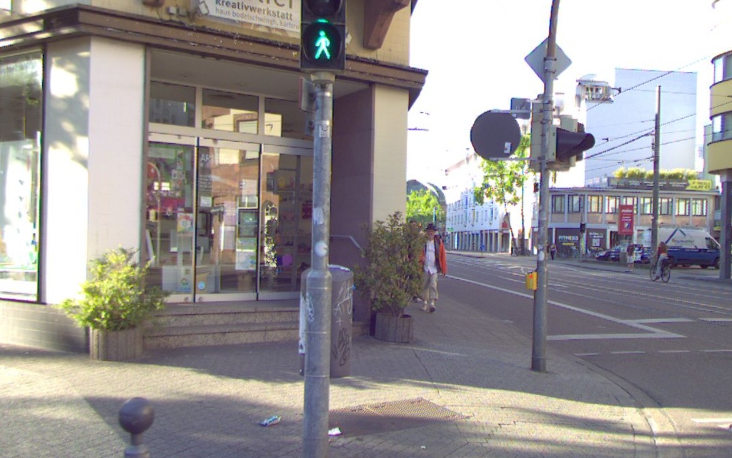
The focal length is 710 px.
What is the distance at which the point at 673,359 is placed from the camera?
30.1 feet

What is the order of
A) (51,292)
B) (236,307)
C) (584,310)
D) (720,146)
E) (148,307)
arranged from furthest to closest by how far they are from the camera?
(720,146)
(584,310)
(236,307)
(51,292)
(148,307)

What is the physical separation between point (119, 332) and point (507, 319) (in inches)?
306

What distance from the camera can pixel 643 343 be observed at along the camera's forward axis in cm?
1068

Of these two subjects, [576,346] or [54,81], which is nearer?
[54,81]

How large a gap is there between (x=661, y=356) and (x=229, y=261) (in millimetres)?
6188

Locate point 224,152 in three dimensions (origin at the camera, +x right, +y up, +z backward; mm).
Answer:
(-1906, 992, -9677)

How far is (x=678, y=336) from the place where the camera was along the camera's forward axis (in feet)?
37.5

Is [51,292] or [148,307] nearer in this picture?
[148,307]

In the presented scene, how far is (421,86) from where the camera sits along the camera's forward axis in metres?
10.1

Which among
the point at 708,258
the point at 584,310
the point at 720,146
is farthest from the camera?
the point at 708,258

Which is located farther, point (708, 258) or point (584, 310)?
point (708, 258)

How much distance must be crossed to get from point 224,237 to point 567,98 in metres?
72.5

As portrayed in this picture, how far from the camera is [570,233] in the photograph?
6674cm

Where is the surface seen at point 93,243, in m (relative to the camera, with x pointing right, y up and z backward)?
(-2.83, -0.15, -7.45)

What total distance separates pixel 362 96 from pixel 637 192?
62.9m

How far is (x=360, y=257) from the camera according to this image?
30.9 feet

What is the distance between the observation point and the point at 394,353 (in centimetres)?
810

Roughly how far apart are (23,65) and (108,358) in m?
3.66

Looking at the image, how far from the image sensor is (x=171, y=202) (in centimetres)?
928

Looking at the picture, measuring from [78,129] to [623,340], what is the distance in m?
8.30

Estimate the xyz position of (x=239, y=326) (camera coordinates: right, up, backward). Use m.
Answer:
(-1.47, -1.09, -8.26)

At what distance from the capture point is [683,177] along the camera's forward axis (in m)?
67.8
